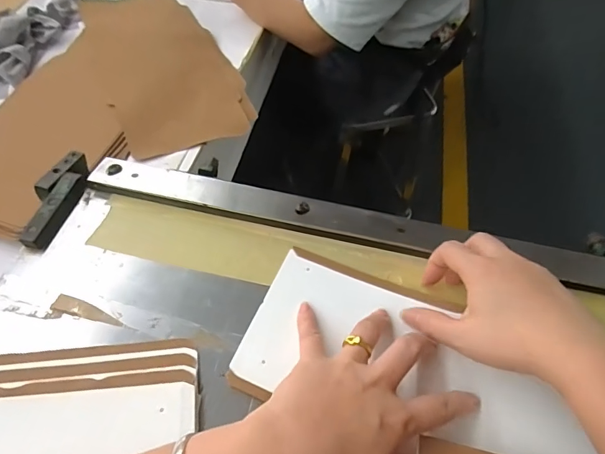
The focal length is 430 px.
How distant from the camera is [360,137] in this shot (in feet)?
5.185

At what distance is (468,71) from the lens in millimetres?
2260

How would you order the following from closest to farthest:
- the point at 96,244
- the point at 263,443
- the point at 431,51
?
the point at 263,443, the point at 96,244, the point at 431,51

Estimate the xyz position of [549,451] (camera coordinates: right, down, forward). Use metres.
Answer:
(0.160, 0.146, 0.290)

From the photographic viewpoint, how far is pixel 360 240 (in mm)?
393

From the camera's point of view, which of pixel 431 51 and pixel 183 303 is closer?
pixel 183 303

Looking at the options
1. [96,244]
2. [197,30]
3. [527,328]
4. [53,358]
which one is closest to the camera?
[527,328]

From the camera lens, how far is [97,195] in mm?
401

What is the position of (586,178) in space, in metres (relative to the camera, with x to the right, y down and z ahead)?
(1.164, -0.198, 1.849)

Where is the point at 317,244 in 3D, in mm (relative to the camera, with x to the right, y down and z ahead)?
(13, 15, 390)

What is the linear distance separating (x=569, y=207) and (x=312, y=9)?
1.628 meters

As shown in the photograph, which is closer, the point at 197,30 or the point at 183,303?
the point at 183,303

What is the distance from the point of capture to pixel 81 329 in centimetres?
32.2

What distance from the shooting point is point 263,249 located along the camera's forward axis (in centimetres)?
38.4

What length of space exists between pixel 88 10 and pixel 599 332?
89.0 cm

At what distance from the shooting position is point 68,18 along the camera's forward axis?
758 millimetres

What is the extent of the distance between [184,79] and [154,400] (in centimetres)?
51.4

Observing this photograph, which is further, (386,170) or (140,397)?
(386,170)

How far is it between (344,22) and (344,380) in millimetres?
638

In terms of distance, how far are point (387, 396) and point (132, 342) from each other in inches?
7.54

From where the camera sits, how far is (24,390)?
11.37 inches

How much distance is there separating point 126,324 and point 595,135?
2.026 m

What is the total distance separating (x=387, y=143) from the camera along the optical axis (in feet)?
5.001
